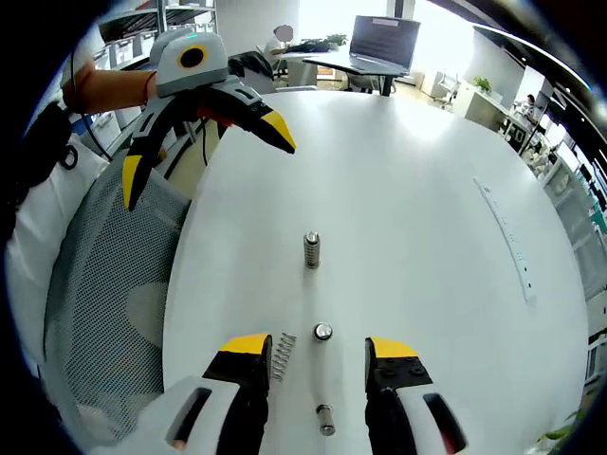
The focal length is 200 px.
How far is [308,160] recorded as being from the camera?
12.90 inches

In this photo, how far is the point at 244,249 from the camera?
9.52 inches

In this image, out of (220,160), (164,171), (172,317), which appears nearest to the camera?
(172,317)

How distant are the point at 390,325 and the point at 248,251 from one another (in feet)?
0.619

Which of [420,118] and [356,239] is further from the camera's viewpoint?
[420,118]

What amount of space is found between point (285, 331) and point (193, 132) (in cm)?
213.8

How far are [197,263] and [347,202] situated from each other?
22.2 centimetres

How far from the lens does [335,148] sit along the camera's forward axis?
34.8 centimetres

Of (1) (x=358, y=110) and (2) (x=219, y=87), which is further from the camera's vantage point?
(1) (x=358, y=110)

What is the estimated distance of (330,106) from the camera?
0.458 metres

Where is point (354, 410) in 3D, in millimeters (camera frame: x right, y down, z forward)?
(43, 173, 150)

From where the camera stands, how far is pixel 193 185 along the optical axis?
4.405 feet

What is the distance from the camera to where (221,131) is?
0.868 m

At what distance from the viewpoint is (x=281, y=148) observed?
0.585 ft

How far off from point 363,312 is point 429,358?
10.1cm

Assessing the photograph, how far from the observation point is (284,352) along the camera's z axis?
0.599ft

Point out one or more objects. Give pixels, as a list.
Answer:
- bare pin (324, 417)

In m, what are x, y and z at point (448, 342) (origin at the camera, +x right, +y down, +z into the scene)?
(0.164, 0.121, 0.180)
